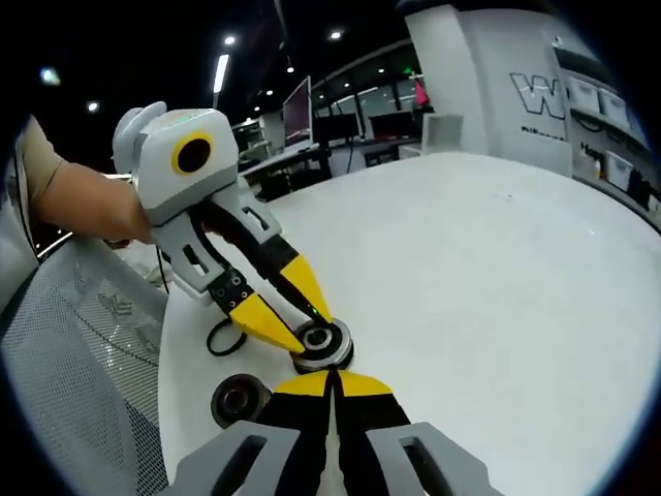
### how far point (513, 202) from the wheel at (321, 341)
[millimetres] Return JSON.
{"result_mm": 409}

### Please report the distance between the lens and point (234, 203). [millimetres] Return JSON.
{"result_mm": 132}

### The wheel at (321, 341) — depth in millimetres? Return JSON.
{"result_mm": 132}

